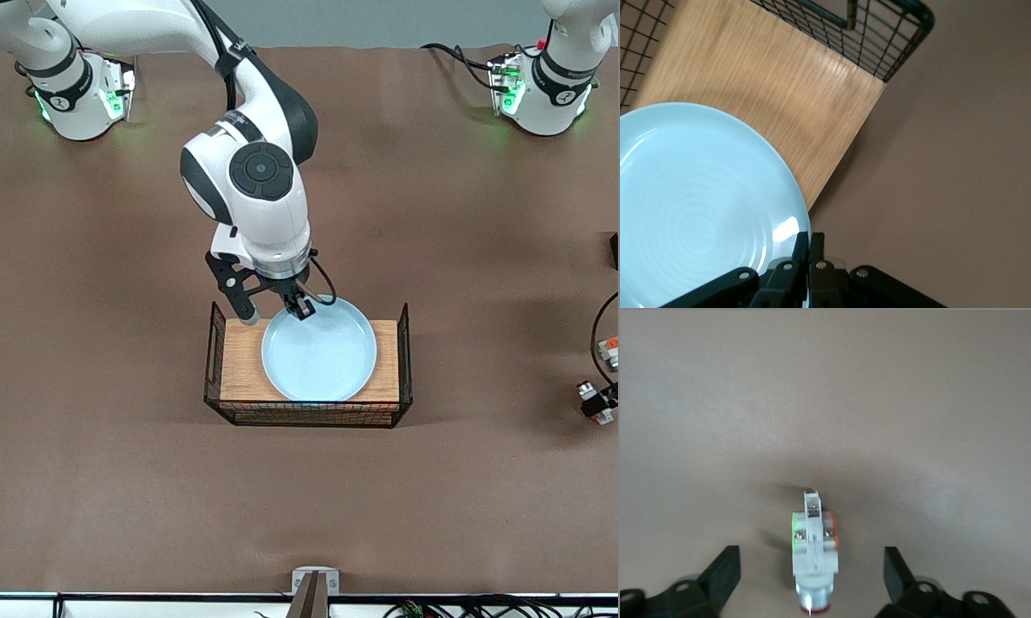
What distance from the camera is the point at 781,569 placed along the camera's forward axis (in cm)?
19.3

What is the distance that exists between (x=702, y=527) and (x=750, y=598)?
67mm

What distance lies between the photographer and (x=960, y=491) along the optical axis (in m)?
0.206

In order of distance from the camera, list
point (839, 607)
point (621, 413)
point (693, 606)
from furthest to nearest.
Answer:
point (839, 607), point (621, 413), point (693, 606)

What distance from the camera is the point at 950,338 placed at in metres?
0.196

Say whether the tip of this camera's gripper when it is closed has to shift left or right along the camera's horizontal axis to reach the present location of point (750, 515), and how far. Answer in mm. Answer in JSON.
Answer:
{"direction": "left", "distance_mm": 48}

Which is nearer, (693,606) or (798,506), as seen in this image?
(693,606)

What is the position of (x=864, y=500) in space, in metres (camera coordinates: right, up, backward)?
(0.030, -0.027, -0.197)

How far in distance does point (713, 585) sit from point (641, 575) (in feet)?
0.355

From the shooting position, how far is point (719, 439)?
181 mm

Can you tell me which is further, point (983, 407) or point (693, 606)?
point (983, 407)

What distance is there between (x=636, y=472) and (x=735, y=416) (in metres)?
0.081

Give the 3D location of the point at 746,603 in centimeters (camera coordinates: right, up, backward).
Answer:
(-6.3, -10.7, -19.2)

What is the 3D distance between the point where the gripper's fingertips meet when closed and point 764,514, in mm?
51

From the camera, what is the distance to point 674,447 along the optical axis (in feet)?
0.583

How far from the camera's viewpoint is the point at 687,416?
0.177m

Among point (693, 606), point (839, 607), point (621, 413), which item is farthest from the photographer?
point (839, 607)

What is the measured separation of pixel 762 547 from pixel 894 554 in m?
0.103

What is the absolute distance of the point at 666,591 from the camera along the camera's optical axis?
4.03 inches

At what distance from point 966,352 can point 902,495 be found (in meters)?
0.126

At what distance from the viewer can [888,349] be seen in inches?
7.51

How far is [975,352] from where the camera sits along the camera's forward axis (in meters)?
0.199

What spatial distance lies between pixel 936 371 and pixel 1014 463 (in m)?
0.103

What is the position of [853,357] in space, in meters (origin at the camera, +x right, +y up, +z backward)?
(0.020, 0.083, -0.188)

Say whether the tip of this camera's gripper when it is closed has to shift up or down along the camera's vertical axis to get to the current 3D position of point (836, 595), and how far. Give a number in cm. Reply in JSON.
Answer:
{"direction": "down", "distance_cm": 4.2}

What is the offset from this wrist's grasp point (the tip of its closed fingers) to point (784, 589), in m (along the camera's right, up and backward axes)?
(-0.023, -0.034, -0.030)

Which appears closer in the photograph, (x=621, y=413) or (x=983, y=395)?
(x=621, y=413)
